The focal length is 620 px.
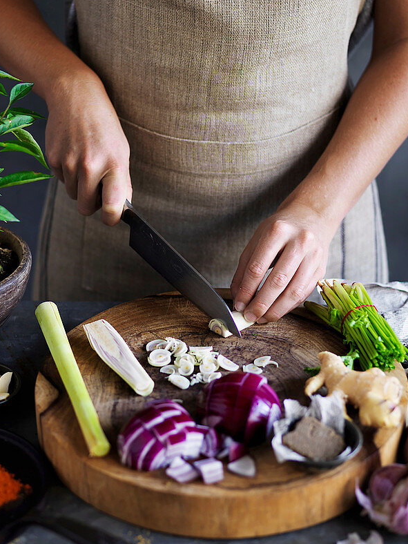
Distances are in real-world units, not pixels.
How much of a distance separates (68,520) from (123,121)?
2.73ft

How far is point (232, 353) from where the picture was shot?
3.38ft

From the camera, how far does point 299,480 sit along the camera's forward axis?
0.77m

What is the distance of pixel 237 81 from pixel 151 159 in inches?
9.8

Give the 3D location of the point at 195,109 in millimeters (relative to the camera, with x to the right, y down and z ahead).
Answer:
(-18, -324, 1230)

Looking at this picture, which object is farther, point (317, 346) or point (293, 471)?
point (317, 346)

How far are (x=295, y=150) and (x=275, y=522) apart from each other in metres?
0.81

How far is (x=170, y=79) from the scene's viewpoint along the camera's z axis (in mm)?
1209

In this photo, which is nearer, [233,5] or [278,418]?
[278,418]

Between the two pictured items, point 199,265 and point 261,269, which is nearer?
point 261,269

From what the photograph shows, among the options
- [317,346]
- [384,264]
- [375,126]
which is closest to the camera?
[317,346]

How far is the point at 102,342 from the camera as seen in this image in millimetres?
996

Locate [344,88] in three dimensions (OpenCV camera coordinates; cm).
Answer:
(31, -41, 140)

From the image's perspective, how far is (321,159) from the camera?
4.11ft

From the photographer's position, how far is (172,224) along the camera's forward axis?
1.38m

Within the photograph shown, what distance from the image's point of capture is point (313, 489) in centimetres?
76

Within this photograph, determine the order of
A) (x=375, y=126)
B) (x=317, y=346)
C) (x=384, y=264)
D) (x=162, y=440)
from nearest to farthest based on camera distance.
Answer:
(x=162, y=440)
(x=317, y=346)
(x=375, y=126)
(x=384, y=264)

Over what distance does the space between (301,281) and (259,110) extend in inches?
14.9

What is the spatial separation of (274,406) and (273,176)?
63 centimetres

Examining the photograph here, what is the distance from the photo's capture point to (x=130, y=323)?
1086mm

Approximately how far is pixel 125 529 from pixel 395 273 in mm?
1827

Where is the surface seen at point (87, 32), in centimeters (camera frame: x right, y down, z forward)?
(-25, -51, 128)

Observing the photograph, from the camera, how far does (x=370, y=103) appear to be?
1.28 metres
